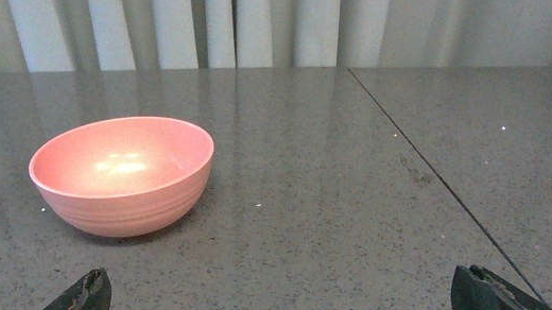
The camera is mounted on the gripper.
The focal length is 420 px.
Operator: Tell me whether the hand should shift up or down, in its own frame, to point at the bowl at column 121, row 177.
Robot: Down.
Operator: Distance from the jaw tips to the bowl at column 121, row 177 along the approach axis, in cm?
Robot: 24.9 centimetres.
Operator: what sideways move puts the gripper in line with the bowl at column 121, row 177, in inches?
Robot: 4.3 inches left.
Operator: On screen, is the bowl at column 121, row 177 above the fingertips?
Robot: Yes.
